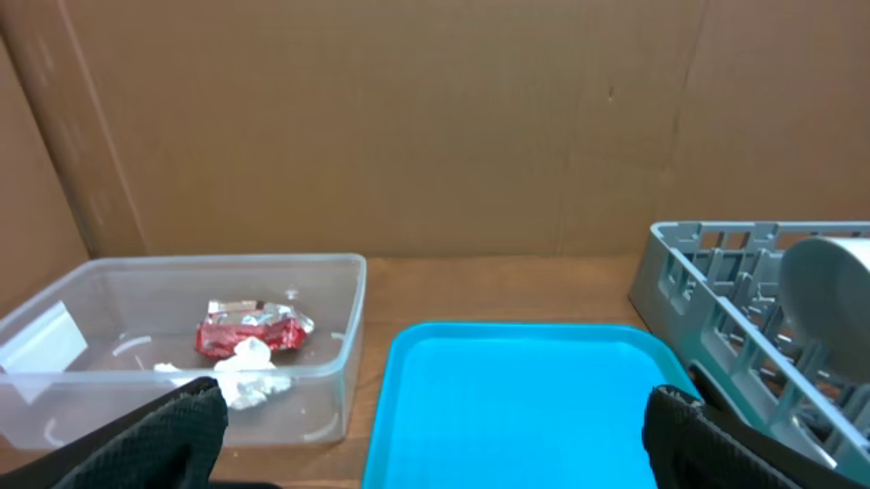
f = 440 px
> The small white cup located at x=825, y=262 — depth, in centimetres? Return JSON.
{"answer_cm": 34.6}
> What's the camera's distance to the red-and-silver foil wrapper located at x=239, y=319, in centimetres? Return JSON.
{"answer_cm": 47.0}
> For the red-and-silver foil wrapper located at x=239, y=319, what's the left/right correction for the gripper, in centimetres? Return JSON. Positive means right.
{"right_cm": -21.0}
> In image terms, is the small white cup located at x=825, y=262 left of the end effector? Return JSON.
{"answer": false}
